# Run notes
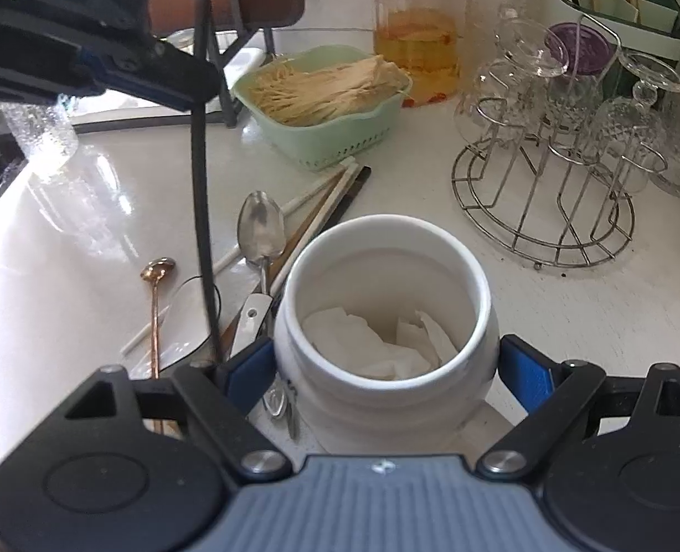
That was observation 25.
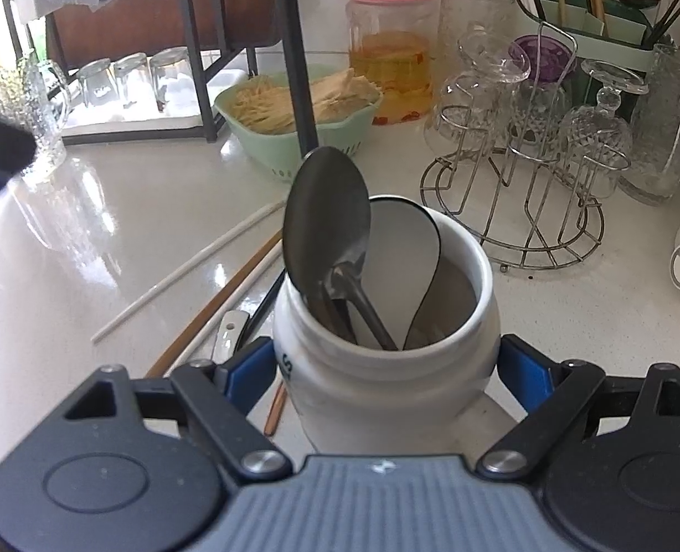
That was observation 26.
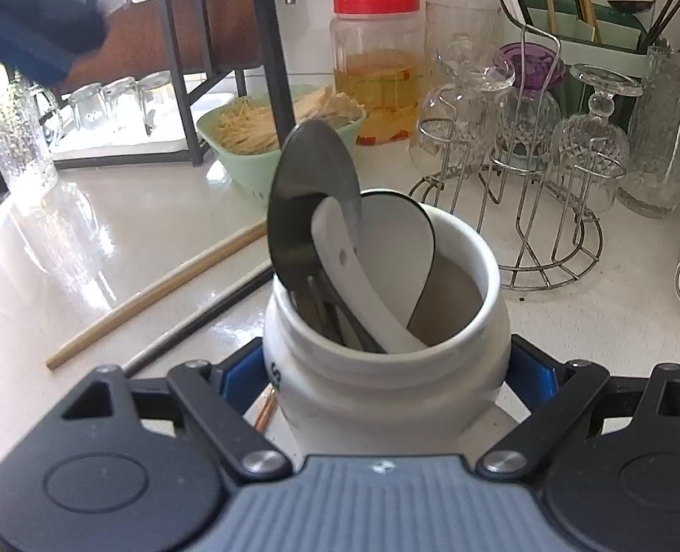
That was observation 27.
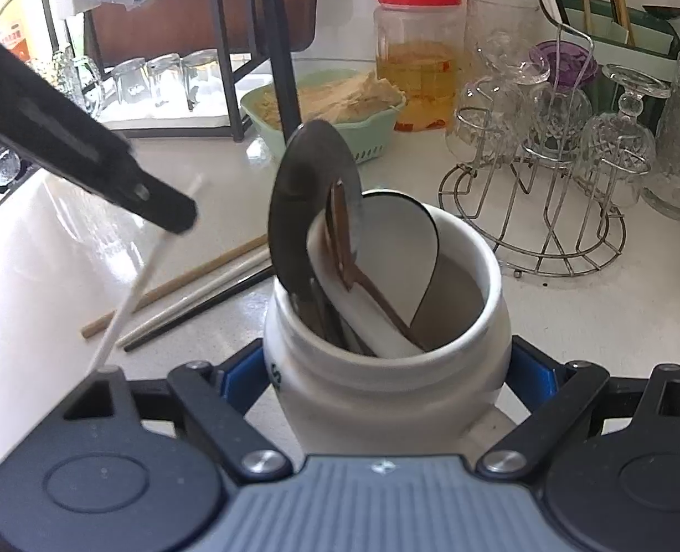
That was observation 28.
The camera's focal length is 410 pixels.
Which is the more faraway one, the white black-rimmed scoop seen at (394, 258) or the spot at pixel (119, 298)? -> The spot at pixel (119, 298).
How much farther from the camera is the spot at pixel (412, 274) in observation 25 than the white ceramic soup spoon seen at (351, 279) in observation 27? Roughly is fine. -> 5 cm.
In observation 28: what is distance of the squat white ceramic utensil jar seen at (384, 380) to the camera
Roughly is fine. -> Approx. 9 cm.
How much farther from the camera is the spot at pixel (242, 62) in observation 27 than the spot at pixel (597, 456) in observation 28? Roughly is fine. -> 37 cm.
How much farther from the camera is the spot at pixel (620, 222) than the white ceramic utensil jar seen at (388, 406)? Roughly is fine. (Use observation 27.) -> Approx. 22 cm.
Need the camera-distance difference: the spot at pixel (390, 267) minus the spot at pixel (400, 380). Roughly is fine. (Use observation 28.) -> Approx. 3 cm.
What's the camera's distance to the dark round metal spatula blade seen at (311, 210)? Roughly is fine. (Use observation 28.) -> Approx. 9 cm.
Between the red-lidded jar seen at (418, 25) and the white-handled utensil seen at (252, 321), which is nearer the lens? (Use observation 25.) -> The white-handled utensil.
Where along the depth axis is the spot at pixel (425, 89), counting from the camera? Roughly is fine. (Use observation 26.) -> Approx. 43 cm.
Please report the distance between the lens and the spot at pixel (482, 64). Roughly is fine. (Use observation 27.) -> Approx. 26 cm.
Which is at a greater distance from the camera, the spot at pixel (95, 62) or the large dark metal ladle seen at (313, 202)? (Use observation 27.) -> The spot at pixel (95, 62).
